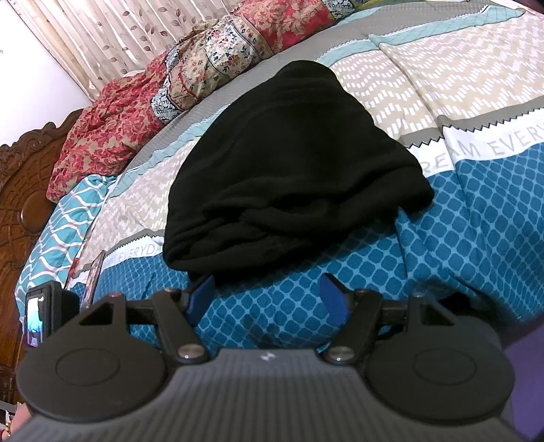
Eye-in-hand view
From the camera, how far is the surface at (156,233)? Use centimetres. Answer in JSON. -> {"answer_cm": 38}
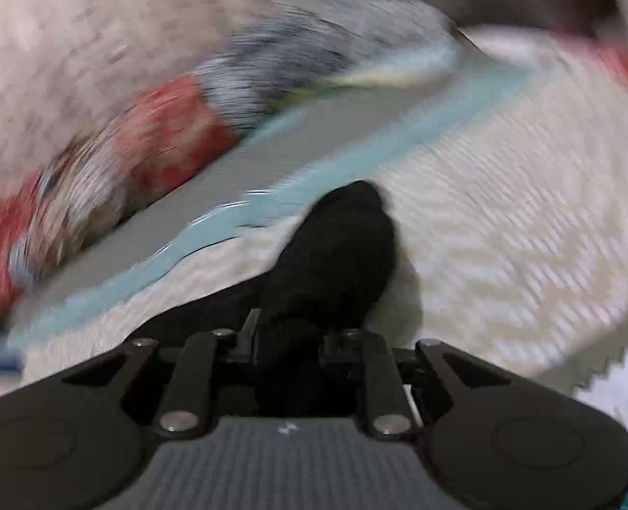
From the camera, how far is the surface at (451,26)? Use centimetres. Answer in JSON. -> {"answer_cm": 58}
